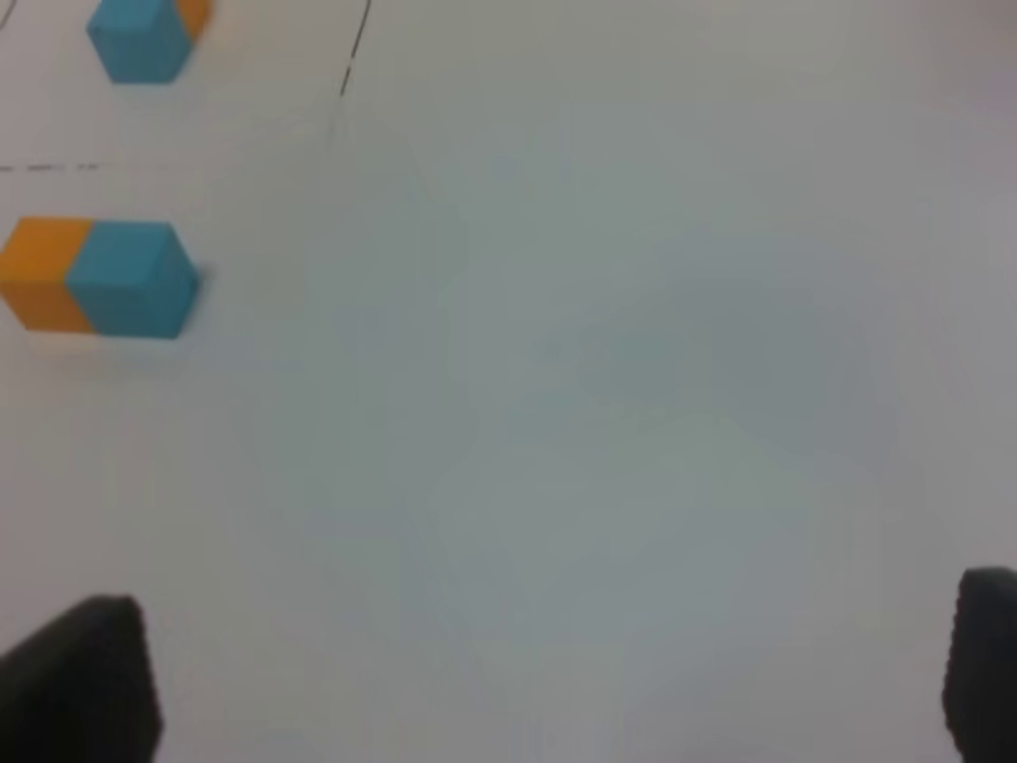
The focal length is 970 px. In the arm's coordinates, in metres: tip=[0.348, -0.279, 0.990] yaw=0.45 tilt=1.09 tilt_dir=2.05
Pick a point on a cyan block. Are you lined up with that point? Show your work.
Cyan block: at (132, 278)
Spot straight below the gripper: below the picture
Offset right in the picture: about -0.176 m
Offset up in the picture: about 0.267 m
Picture right, in the arm's axes = (cos(yaw), sin(yaw)) = (cos(0.45), sin(0.45)) = (0.900, 0.435)
Picture up, in the arm's axes = (-sin(yaw), cos(yaw)) = (-0.435, 0.900)
Move = offset right * picture right + offset up * picture up = -0.176 * (0.900, 0.435) + 0.267 * (-0.435, 0.900) = (-0.275, 0.164) m
Target = tip + move = (0.348, -0.279) + (-0.275, 0.164) = (0.073, -0.115) m
Distance to move = sqrt((-0.275)^2 + 0.164^2) = 0.320 m
Lined up (within 0.02 m)? 0.320 >= 0.02, so no
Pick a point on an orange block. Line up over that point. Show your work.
Orange block: at (43, 245)
Spot straight below the gripper: below the picture
Offset right in the picture: about -0.222 m
Offset up in the picture: about 0.292 m
Picture right, in the arm's axes = (cos(yaw), sin(yaw)) = (cos(0.45), sin(0.45)) = (0.900, 0.435)
Picture up, in the arm's axes = (-sin(yaw), cos(yaw)) = (-0.435, 0.900)
Move = offset right * picture right + offset up * picture up = -0.222 * (0.900, 0.435) + 0.292 * (-0.435, 0.900) = (-0.327, 0.166) m
Target = tip + move = (0.348, -0.279) + (-0.327, 0.166) = (0.021, -0.113) m
Distance to move = sqrt((-0.327)^2 + 0.166^2) = 0.367 m
Lined up before the move (within 0.02 m)? 0.367 >= 0.02, so no
